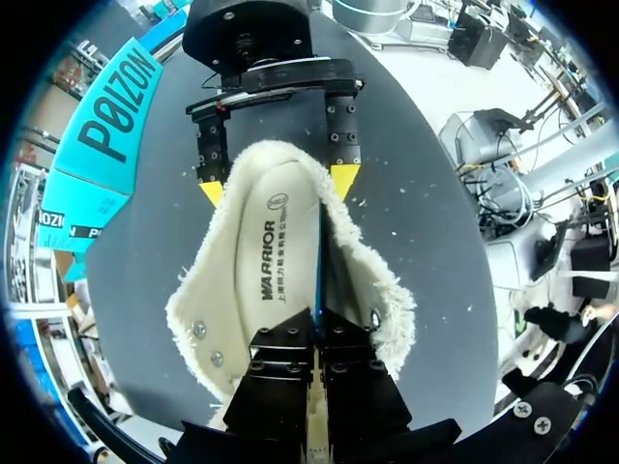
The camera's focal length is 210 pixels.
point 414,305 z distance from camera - 14.8 centimetres
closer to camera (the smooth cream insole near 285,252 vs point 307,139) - The smooth cream insole near 285,252
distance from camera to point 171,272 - 17.9 centimetres
